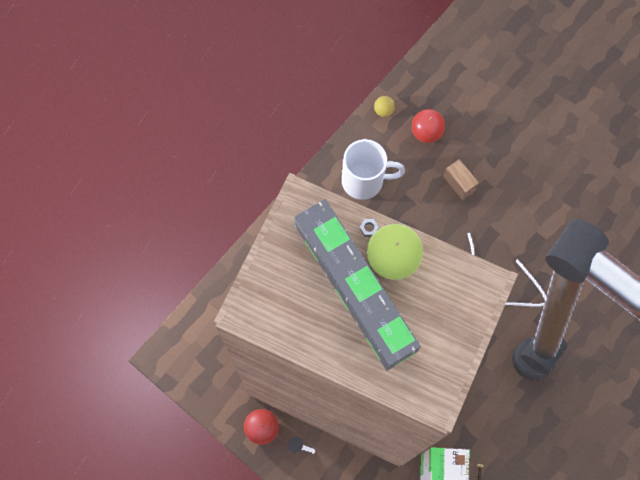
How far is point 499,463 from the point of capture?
1.676 m

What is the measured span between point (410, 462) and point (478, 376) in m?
0.196

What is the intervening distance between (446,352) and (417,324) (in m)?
0.046

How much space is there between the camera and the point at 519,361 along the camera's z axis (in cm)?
169.3

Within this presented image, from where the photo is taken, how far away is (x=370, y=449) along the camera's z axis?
5.325ft

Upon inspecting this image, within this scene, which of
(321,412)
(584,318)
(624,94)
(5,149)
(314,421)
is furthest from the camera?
(5,149)

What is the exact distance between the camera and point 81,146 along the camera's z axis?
2778 millimetres

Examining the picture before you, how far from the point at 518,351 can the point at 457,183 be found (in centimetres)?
32.8

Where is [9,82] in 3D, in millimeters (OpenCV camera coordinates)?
(-917, -465, 2835)

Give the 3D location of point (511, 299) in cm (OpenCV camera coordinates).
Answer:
(35.1, 10.9, 176.0)

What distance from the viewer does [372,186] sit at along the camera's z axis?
1.752m

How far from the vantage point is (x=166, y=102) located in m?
2.820

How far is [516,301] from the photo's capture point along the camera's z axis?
175.9 centimetres

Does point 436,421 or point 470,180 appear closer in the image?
point 436,421

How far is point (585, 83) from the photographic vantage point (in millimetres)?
1886

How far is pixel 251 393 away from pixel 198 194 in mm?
1174

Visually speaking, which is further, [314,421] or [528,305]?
[528,305]
